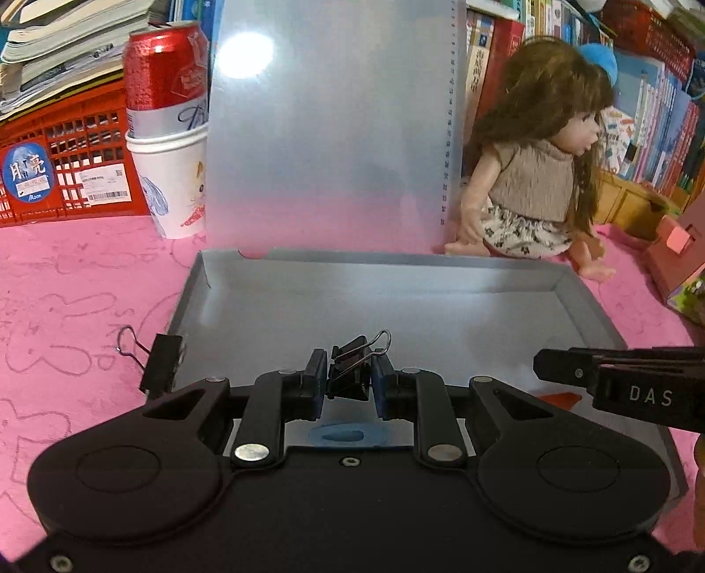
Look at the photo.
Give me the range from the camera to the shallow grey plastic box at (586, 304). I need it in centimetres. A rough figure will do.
I'd say 22 cm.
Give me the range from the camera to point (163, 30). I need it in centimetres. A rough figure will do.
I'd say 15 cm.
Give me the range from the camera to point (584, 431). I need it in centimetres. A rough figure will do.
I'd say 6 cm.
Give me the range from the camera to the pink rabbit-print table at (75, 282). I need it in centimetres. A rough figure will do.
I'd say 20 cm.
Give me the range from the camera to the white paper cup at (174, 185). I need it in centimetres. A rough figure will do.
I'd say 23 cm.
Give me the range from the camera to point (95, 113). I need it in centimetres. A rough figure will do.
I'd say 21 cm.
